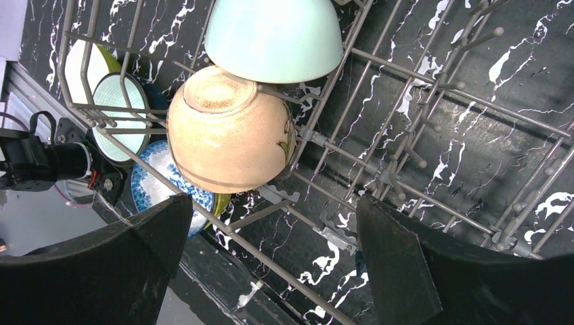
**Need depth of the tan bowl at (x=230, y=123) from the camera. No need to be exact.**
Roughly 21 cm.

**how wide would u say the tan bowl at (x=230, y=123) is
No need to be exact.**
Roughly 10 cm.

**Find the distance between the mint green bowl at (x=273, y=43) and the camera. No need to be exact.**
Roughly 21 cm.

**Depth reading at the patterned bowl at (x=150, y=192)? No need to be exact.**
Roughly 37 cm.

